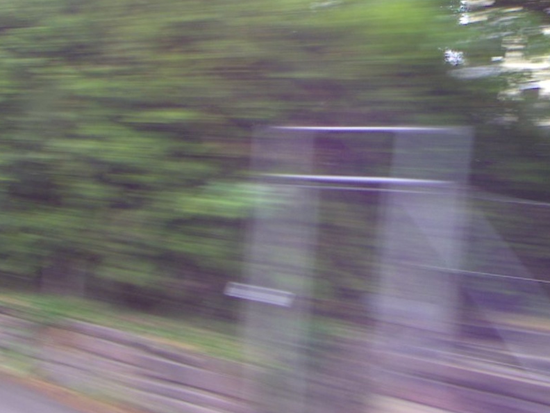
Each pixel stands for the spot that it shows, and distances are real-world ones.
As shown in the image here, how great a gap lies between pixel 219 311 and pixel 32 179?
2.00 m

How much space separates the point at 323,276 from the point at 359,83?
1579 mm

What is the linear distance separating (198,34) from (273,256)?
176cm

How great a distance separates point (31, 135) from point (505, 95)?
5.18 m

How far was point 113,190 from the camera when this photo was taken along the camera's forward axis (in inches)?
248

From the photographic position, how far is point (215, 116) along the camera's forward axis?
5508 millimetres

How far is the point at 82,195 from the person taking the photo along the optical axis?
5.69m

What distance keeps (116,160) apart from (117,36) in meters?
0.97

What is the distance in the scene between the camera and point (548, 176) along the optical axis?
8425mm

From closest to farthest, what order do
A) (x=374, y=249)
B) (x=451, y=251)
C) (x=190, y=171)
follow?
(x=190, y=171)
(x=374, y=249)
(x=451, y=251)

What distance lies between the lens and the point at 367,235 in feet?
21.2

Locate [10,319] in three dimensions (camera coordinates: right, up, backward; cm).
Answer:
(-228, -96, -636)

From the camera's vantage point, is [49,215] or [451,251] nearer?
[49,215]

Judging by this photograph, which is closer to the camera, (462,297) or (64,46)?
(64,46)

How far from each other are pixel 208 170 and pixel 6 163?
1994mm

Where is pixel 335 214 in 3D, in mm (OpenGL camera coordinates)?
(566, -72, -6246)

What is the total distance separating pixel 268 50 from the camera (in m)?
5.11

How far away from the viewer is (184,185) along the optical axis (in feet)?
17.4

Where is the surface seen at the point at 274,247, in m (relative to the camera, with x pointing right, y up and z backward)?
(0.01, -0.28, -4.87)

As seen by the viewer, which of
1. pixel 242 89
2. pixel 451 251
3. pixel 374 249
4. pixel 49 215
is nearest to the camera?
pixel 242 89

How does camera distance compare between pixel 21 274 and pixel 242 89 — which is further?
pixel 21 274

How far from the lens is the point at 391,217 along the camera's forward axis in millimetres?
6738

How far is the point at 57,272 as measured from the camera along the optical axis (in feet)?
21.9
